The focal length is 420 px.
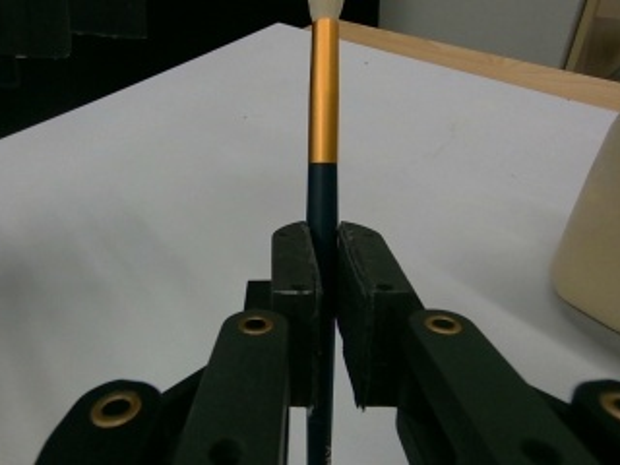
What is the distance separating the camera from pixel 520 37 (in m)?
1.336

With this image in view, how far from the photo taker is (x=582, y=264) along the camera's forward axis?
204 mm

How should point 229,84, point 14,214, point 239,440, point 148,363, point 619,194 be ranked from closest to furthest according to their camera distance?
point 239,440 < point 619,194 < point 148,363 < point 14,214 < point 229,84

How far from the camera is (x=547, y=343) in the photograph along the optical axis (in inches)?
8.37

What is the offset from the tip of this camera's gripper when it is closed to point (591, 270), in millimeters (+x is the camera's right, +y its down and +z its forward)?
(127, 11, 88)

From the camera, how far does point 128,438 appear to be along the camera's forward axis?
4.9cm

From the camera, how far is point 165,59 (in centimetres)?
117.3

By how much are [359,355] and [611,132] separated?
15.8 centimetres

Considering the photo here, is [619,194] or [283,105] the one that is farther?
[283,105]

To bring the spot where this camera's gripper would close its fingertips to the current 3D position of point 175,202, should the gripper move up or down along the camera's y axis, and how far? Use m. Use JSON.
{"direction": "up", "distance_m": 0.030}

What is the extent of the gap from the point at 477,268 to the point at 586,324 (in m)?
0.058

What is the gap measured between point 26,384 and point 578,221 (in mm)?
291

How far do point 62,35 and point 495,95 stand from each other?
1.226ft

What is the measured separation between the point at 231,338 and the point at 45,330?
0.238m

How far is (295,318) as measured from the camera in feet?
0.232

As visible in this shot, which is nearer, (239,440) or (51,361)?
(239,440)

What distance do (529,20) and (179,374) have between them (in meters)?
1.480

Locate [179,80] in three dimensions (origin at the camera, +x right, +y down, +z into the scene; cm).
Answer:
(-15.9, -18.5, 50.2)

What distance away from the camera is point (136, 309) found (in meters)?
0.251

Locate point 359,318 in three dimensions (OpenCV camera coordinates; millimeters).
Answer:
(9, 15, 75)

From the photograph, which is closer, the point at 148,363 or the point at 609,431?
the point at 609,431

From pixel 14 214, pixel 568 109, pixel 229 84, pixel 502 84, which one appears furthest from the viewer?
pixel 229 84

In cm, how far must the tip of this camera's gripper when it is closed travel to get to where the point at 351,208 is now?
19.1

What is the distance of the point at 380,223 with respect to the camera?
0.285 m

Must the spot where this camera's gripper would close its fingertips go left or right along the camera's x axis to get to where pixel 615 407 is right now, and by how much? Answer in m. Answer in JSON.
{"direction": "right", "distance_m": 0.036}

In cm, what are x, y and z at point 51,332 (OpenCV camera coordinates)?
(-15.5, 6.0, 24.3)

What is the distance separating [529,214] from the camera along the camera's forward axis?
0.915 feet
